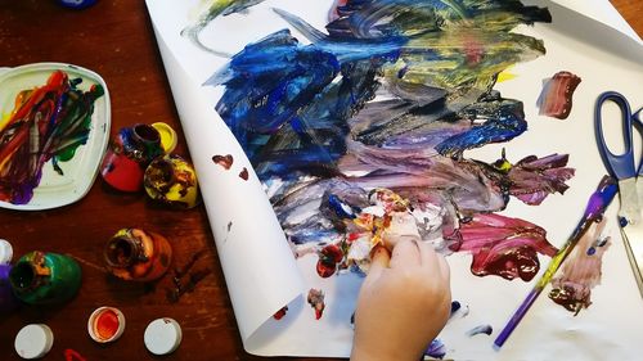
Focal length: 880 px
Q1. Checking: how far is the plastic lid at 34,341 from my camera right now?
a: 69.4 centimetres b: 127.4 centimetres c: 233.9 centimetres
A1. a

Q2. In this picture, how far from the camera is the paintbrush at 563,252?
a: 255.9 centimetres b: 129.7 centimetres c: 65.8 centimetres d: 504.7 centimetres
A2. c

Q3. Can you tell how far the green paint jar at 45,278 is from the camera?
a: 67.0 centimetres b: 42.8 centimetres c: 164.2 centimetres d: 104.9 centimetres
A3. a

